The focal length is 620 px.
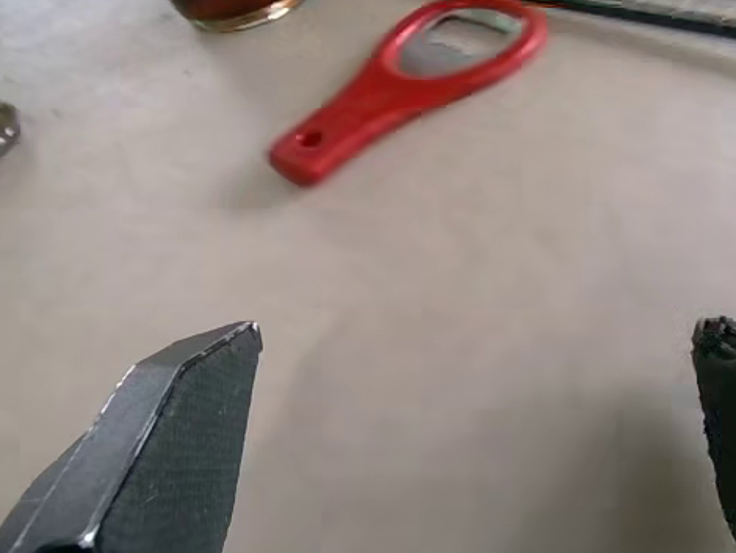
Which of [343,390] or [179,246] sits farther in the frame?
[179,246]

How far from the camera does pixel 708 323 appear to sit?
94 mm

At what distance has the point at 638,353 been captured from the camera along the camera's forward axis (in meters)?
0.10

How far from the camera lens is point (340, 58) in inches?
7.71

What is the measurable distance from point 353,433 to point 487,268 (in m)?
0.04

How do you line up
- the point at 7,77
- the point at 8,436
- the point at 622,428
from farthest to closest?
1. the point at 7,77
2. the point at 8,436
3. the point at 622,428

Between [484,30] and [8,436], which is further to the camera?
[484,30]

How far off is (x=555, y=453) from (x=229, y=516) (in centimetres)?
5.1

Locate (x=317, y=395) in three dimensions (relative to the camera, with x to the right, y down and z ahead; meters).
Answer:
(-0.009, 0.022, 0.117)

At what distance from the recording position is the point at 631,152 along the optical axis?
0.14 m

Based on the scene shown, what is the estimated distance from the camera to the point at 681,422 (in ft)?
0.31

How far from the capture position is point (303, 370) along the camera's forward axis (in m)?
0.12

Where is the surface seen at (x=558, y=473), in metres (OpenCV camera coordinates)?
(0.030, 0.031, 0.095)

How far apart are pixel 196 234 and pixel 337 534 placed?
88mm

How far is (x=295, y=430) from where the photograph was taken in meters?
0.11

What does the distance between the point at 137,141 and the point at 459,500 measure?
152 millimetres

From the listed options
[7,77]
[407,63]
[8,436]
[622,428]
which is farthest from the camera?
[7,77]

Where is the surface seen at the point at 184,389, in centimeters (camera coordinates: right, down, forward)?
(-2.2, 1.4, 7.6)

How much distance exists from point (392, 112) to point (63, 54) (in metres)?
0.16

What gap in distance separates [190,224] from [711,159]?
12.5 cm

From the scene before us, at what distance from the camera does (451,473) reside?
0.10 metres

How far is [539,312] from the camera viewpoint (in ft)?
0.38

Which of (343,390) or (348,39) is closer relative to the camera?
(343,390)
